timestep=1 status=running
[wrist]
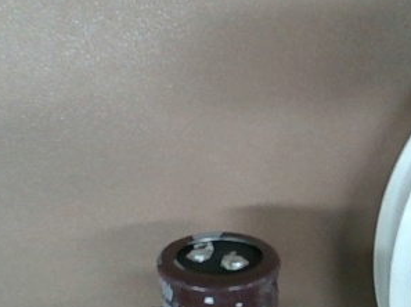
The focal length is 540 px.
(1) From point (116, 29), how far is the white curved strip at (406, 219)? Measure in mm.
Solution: 101 millimeters.
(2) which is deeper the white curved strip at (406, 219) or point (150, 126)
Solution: Point (150, 126).
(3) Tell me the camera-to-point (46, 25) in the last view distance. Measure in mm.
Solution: 168 millimeters.
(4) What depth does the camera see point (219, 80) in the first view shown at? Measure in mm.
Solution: 164 millimeters.
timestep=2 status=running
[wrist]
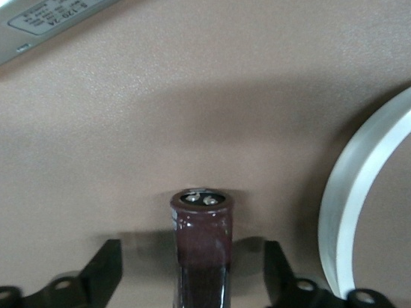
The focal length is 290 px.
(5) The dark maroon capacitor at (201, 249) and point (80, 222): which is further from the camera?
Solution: Point (80, 222).
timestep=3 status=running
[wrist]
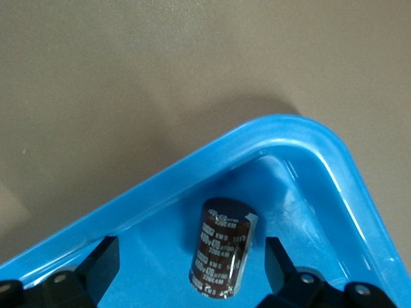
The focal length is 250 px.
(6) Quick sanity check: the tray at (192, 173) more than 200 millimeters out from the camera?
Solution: No.
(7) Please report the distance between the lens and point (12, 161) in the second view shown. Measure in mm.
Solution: 151 millimeters.
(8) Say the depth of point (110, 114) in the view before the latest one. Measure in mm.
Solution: 144 millimeters.
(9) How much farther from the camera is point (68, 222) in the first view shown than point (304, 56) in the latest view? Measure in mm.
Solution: 50 millimeters.
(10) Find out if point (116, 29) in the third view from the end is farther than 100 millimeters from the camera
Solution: Yes.
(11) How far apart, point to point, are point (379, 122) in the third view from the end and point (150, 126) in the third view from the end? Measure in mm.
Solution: 71 millimeters.
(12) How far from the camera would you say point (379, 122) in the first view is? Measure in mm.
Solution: 160 millimeters.
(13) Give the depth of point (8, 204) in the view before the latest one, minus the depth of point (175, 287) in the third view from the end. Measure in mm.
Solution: 28 millimeters.
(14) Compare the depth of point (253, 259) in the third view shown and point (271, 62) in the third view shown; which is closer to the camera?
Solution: Point (271, 62) in the third view shown.
